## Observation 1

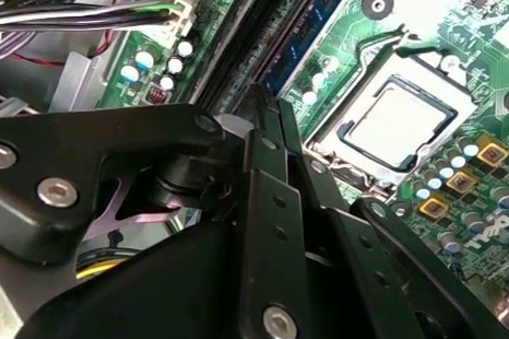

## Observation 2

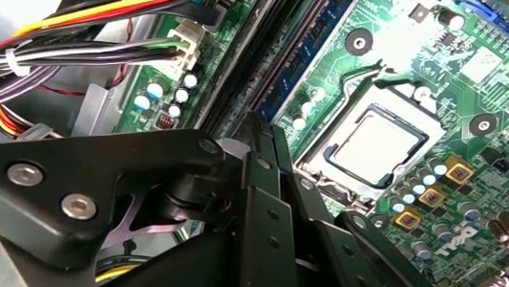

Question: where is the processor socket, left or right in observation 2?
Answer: right

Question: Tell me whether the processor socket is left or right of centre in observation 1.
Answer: right

